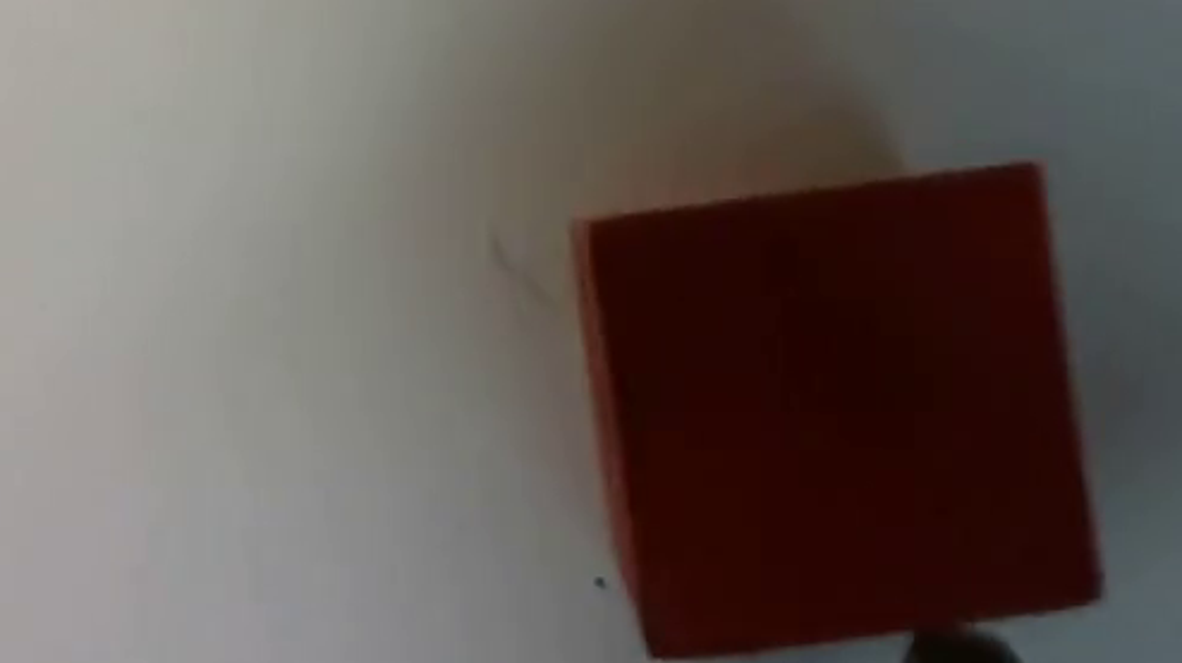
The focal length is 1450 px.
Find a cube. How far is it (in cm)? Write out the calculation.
Position in the image: (838, 405)
Endpoints: (806, 191), (868, 635)
Span in pixels = sqrt((868 - 806)**2 + (635 - 191)**2) = 448 px
Physical span ~ 4.5 cm
Distance = focal length * physical span / span in pixels = 1450 * 4.5 / 448 = 14.6 cm
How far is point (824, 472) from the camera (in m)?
0.15
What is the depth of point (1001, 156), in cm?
19.6
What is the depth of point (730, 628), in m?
0.15
